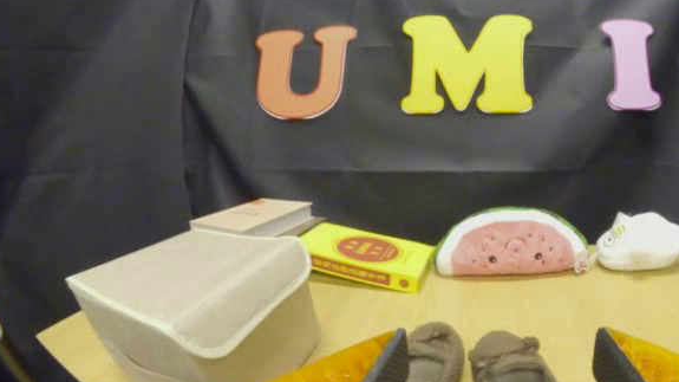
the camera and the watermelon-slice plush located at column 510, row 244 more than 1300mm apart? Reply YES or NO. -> NO
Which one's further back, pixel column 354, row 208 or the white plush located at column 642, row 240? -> pixel column 354, row 208
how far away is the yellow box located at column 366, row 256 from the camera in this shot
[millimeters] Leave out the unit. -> 747
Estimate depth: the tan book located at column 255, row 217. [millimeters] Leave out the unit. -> 856
